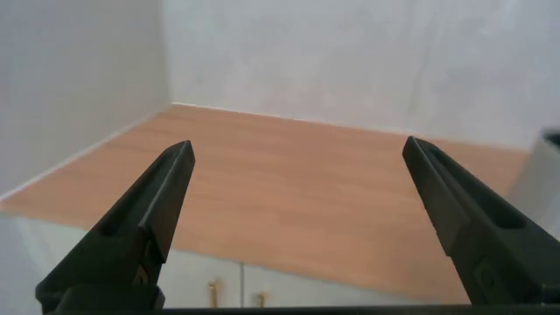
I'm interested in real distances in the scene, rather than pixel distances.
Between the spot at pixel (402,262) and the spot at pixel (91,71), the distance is 75.6 cm.
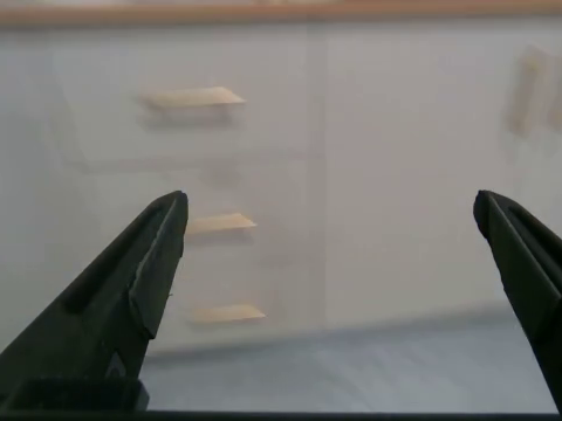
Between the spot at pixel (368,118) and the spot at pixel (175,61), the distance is 32.8 cm.
